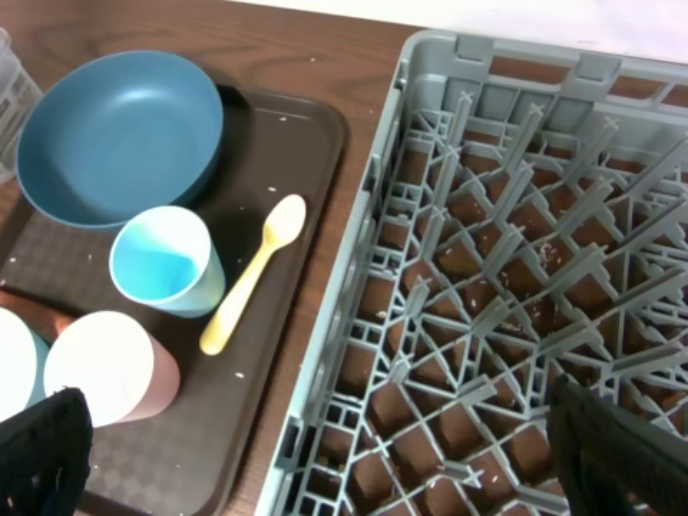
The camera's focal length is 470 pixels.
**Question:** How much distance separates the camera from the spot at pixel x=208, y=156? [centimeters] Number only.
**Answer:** 40.6

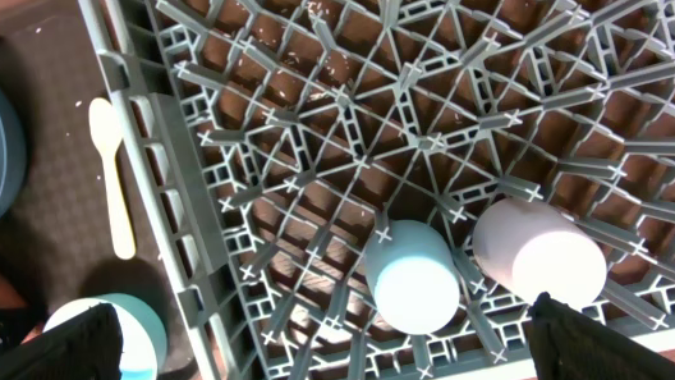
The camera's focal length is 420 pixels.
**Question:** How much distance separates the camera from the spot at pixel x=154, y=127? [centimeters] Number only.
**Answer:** 33.4

